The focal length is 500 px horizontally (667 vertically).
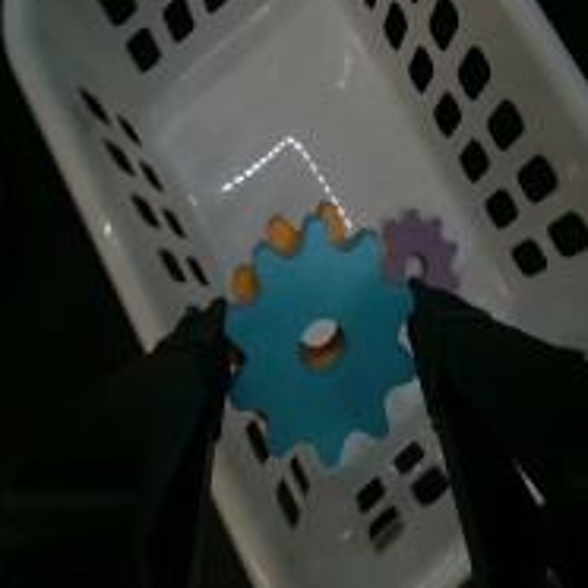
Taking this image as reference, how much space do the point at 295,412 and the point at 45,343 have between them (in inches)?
9.69

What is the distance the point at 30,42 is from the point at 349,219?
0.614 ft

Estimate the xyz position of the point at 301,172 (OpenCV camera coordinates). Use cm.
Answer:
(0.5, -5.9, 31.7)

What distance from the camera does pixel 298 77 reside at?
324mm

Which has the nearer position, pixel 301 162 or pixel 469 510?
pixel 469 510

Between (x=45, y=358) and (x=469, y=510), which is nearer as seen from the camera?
(x=469, y=510)

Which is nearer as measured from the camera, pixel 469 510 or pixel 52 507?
pixel 52 507

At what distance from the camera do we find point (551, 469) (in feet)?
0.257

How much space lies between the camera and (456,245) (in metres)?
0.302

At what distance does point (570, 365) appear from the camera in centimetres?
9.3

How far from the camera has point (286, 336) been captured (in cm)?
12.5

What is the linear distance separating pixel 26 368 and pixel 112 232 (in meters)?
0.156

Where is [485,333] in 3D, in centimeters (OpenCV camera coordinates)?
(4.1, 0.6, 10.7)

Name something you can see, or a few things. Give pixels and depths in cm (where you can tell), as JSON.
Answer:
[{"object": "purple gear", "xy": [415, 248], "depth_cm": 30.2}, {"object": "open white basket", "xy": [539, 153]}, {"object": "orange gear", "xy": [276, 245]}, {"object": "blue gear", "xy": [320, 352]}]

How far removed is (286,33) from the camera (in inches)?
12.92

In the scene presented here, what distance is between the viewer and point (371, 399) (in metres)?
0.129

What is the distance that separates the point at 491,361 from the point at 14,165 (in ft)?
1.105

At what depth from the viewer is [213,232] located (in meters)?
0.316
